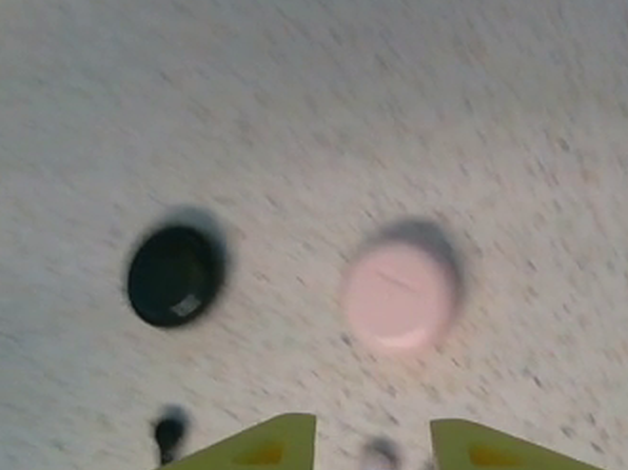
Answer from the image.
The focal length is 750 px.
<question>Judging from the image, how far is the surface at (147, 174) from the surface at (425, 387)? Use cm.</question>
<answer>Taking depth into account, the surface at (147, 174) and the surface at (425, 387) are 17.7cm apart.</answer>
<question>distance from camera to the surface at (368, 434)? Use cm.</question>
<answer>Judging by eye, the surface at (368, 434) is 31.5cm from the camera.</answer>
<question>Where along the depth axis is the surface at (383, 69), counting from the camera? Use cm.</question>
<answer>From the viewpoint of this photo, the surface at (383, 69) is 34.3cm away.</answer>
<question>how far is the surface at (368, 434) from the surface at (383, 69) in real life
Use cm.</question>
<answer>The straight-line distance between the surface at (383, 69) and the surface at (368, 434) is 16.3cm.</answer>
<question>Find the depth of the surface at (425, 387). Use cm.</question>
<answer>Seen from the camera, the surface at (425, 387) lies at a depth of 30.9cm.</answer>
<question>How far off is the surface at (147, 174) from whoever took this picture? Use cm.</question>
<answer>The depth of the surface at (147, 174) is 38.5cm.</answer>
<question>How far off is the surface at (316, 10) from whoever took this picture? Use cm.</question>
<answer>Seen from the camera, the surface at (316, 10) lies at a depth of 36.3cm.</answer>
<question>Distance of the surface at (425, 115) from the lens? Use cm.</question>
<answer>The distance between the lens and the surface at (425, 115) is 33.0cm.</answer>
